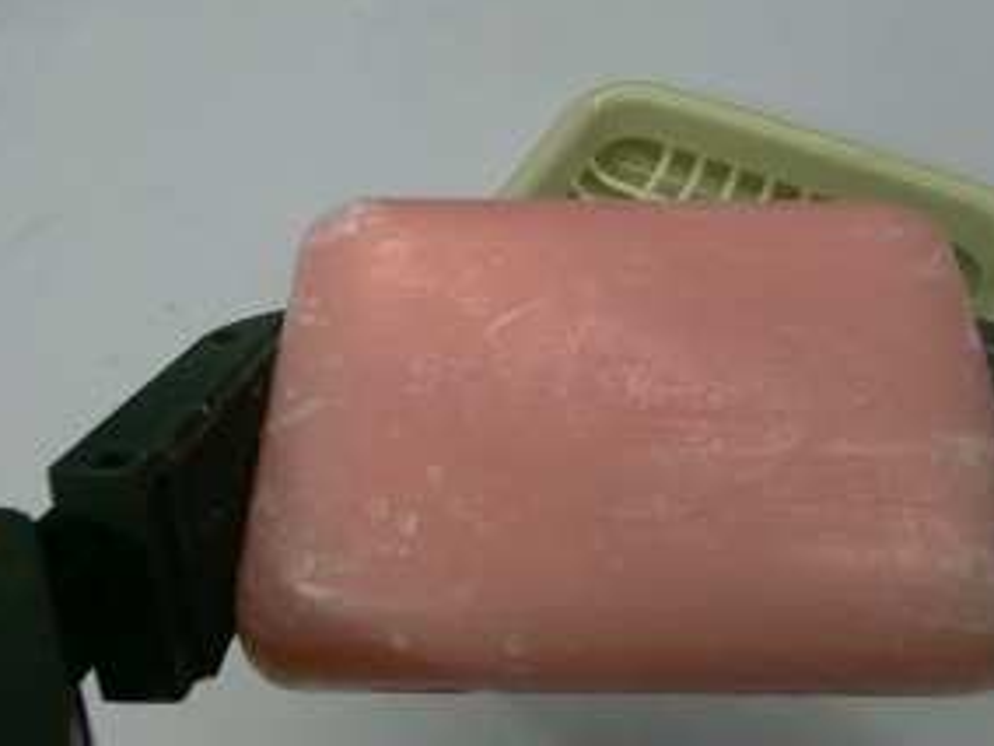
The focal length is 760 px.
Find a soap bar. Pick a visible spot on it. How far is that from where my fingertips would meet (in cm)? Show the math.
Where the fingertips would meet: pixel (611, 369), depth ≈ 11.2 cm
Soap bar: pixel (638, 467), depth ≈ 7.0 cm
Forward = object depth − fingertip depth = 7.0 − 11.2 = -4.2 cm
Right of the fingertips ≈ -0.1 cm
Down from the fingertips ≈ 0.7 cm
Distance = √(forward² + right² + down²) = √((-4.2)² + (-0.1)² + 0.7²) = 4.3 cm
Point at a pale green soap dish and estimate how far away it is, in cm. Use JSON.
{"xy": [649, 141], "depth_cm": 21.3}
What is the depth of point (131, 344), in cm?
22.2
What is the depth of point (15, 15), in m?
0.325
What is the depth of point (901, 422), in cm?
7.2
